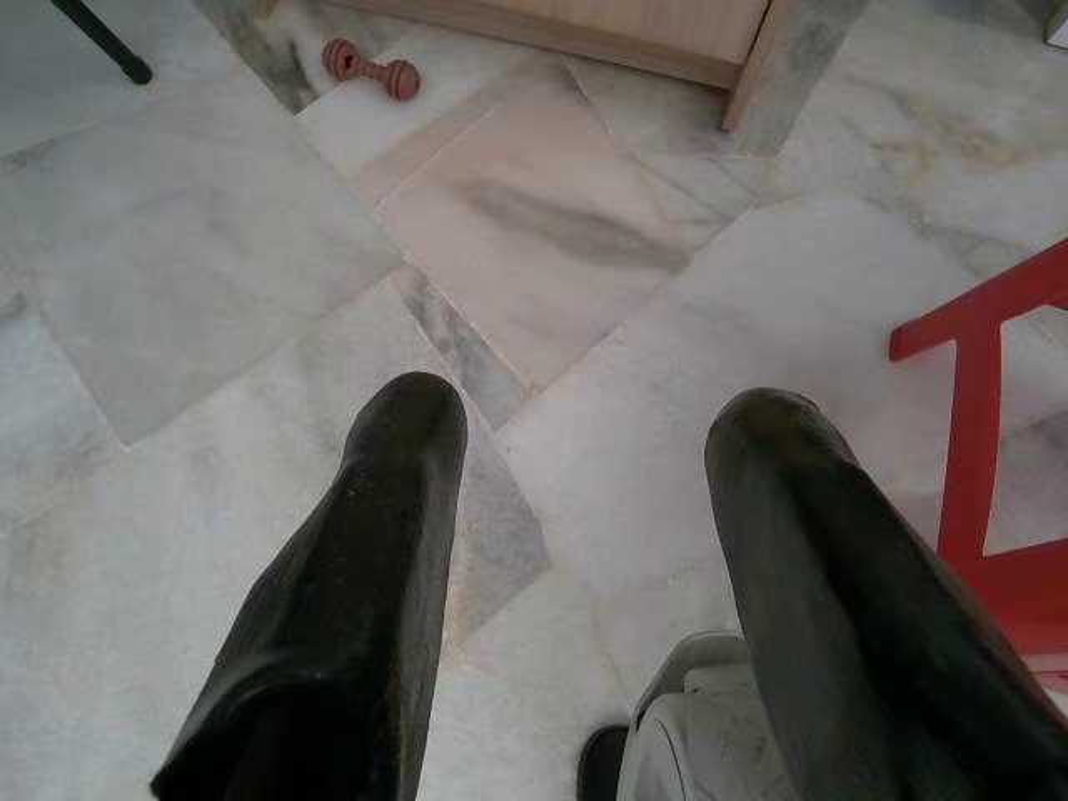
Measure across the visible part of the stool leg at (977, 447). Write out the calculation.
True size ≈ 3.7 cm
Edges: (949, 444), (996, 449)
Size in pixels = √((996 - 949)² + (449 - 444)²) = 47 px
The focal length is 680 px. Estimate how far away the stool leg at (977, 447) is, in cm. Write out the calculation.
Depth = focal length · true size / size in pixels = 680 · 3.7 / 47 = 53.5 cm
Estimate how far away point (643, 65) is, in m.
0.76
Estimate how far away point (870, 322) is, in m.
0.69
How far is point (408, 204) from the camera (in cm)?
71.8
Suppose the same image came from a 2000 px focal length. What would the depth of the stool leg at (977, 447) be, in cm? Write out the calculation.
Depth = focal length · true size / size in pixels = 2000 · 3.7 / 47 = 157.4 cm
